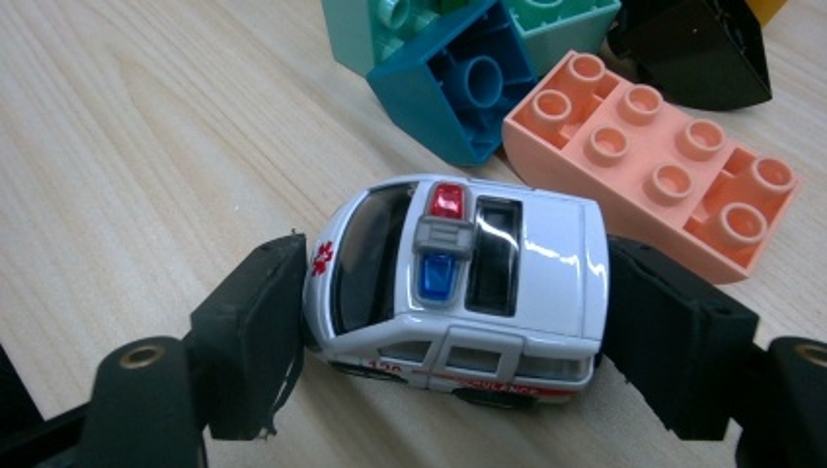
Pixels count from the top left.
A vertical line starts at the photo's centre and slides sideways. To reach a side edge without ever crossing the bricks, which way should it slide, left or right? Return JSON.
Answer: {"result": "left"}
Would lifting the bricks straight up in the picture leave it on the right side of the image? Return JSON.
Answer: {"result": "yes"}
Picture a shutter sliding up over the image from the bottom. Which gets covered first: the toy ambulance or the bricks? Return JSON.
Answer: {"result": "the toy ambulance"}
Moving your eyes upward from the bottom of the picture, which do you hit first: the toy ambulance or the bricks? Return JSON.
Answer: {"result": "the toy ambulance"}
